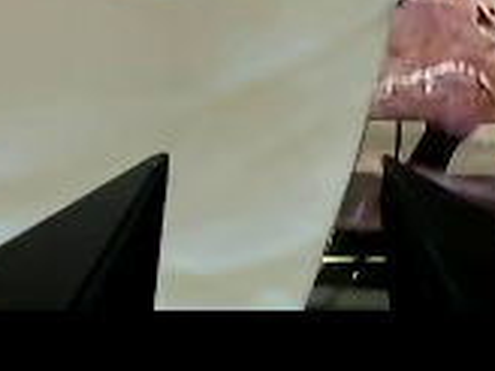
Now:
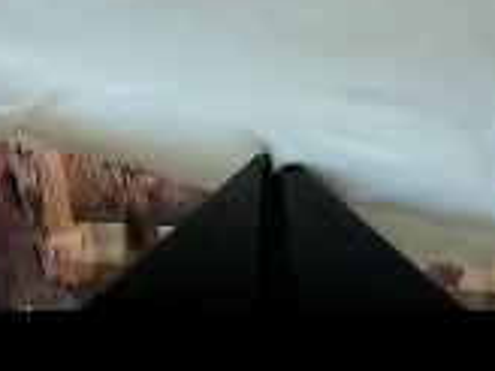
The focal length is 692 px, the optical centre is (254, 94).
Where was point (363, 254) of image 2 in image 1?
on the gripper
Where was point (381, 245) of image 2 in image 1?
on the gripper
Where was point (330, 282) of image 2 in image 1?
on the gripper
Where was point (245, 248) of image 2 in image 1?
on the gripper
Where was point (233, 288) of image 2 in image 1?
on the gripper
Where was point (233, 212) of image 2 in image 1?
on the gripper
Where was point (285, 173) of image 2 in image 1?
on the gripper
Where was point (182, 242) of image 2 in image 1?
on the gripper
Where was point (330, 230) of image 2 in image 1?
on the gripper
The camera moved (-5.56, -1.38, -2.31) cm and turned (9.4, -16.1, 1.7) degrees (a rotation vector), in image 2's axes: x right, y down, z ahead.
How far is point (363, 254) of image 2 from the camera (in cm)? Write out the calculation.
Match in image 1: it moves with the camera, so can't triangulate
Depth by eye ≈ 11.3 cm
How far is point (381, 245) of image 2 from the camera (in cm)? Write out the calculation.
Match in image 1: it moves with the camera, so can't triangulate
Depth by eye ≈ 11.7 cm
